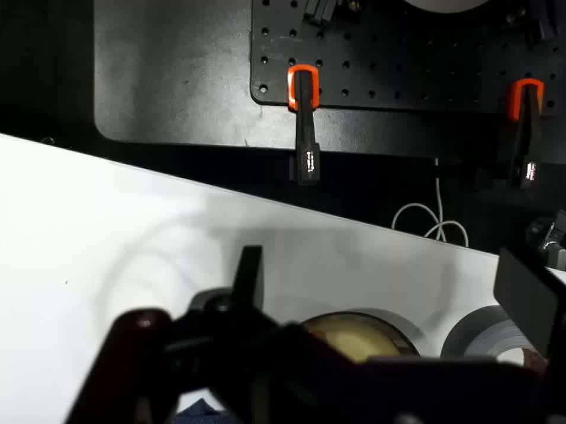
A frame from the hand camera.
farther target (the spot at pixel (131, 63), the bowl @ (360, 337)) = bowl @ (360, 337)
the spot at pixel (25, 50) depth value (centimetres) = 119
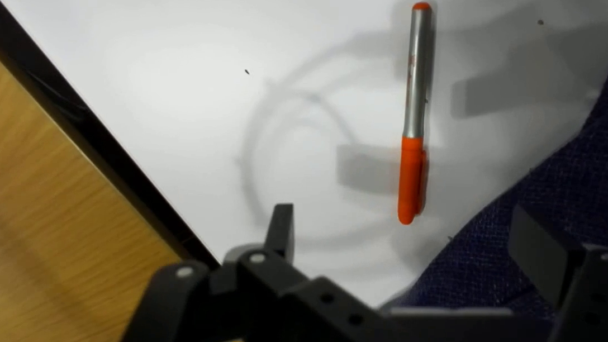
farther target (the spot at pixel (159, 338), the spot at pixel (91, 155)) = spot at pixel (91, 155)
the slim orange-and-silver pen @ (414, 99) depth value (centimetres) = 24
